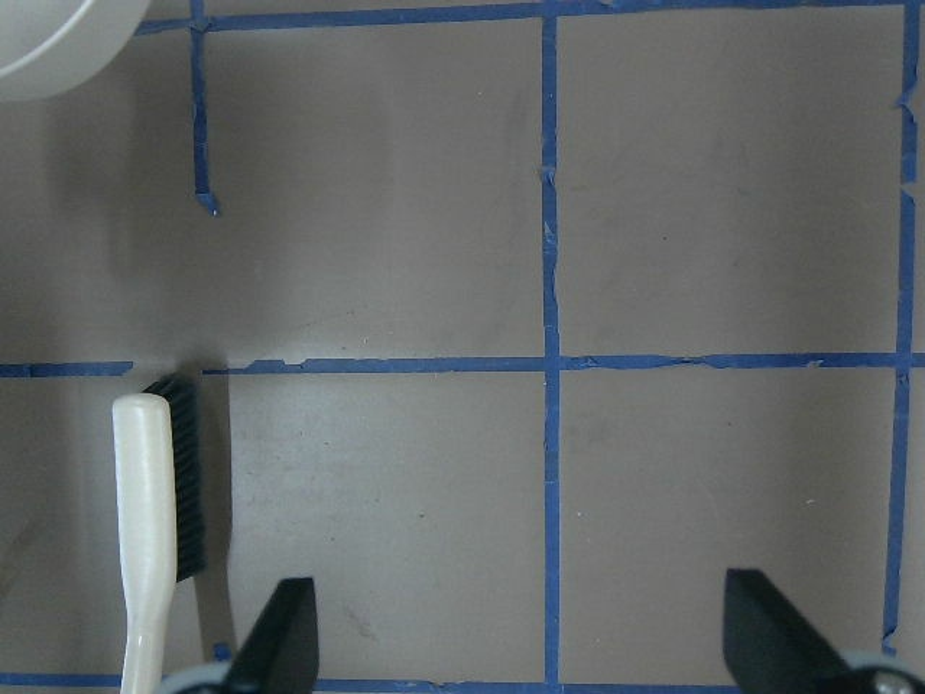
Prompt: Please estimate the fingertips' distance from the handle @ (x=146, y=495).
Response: Around 35.4cm.

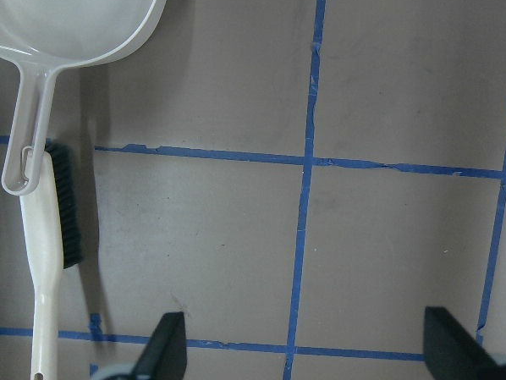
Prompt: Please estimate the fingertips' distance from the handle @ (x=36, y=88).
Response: Around 35.7cm.

